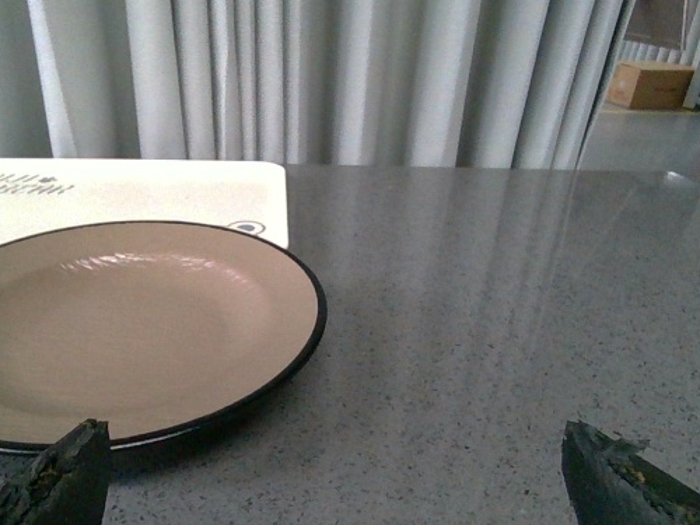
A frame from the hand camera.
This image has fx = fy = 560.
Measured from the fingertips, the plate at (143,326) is 0.253 m away.
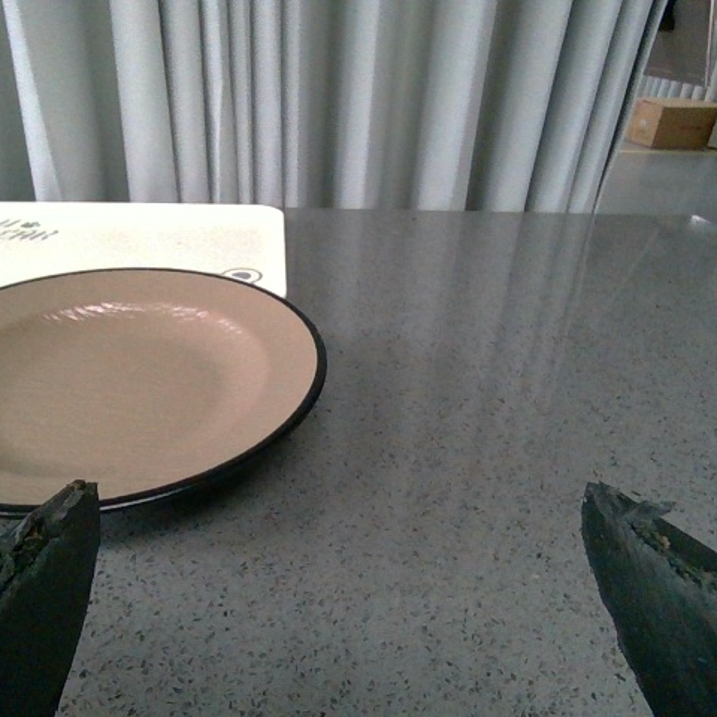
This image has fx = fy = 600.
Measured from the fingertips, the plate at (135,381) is 0.254 m away.
